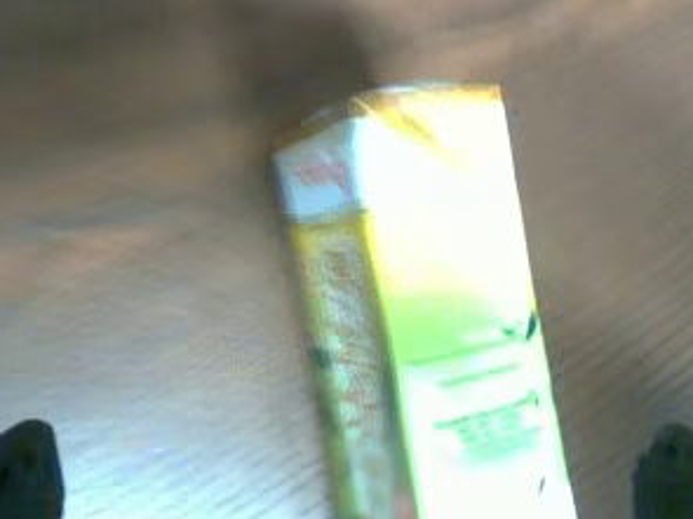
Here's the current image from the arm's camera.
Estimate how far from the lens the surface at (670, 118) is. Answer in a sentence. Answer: Relative to the camera, the surface at (670, 118) sits at a depth of 258 millimetres.
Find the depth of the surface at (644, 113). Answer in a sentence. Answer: Measured from the camera, the surface at (644, 113) is 254 millimetres away.
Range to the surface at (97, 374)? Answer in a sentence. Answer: The surface at (97, 374) is at a depth of 187 millimetres.
